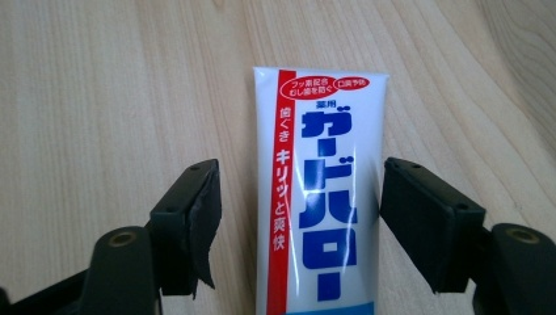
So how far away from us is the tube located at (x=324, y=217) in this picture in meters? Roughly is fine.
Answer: About 0.10 meters.
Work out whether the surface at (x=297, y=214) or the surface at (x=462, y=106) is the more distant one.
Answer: The surface at (x=462, y=106).
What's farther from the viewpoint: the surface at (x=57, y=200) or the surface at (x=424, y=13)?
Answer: The surface at (x=424, y=13).
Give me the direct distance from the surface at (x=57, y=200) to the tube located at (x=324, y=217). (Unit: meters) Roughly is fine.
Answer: About 0.12 meters.
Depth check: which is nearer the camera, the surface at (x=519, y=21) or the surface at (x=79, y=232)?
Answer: The surface at (x=79, y=232).
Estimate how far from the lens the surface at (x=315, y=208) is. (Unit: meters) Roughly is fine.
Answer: About 0.10 meters.
